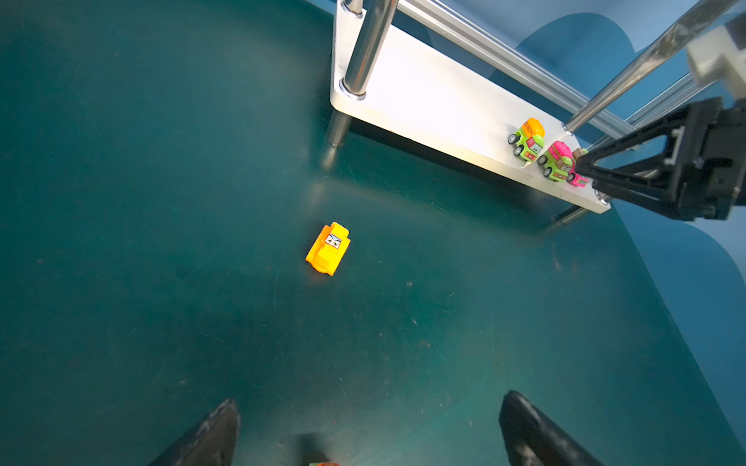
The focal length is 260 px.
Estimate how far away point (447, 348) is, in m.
0.27
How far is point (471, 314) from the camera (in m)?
0.30
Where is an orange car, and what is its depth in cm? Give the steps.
Pixel: (327, 248)
Edge pixels: (317, 270), (342, 226)
Size in the image = sqrt((342 - 317)**2 + (270 - 226)**2) = 51 px
Physical size ~ 4.5 cm
Depth = focal length * physical size / size in the image = 260 * 4.5 / 51 = 22.9 cm
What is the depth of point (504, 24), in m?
0.48
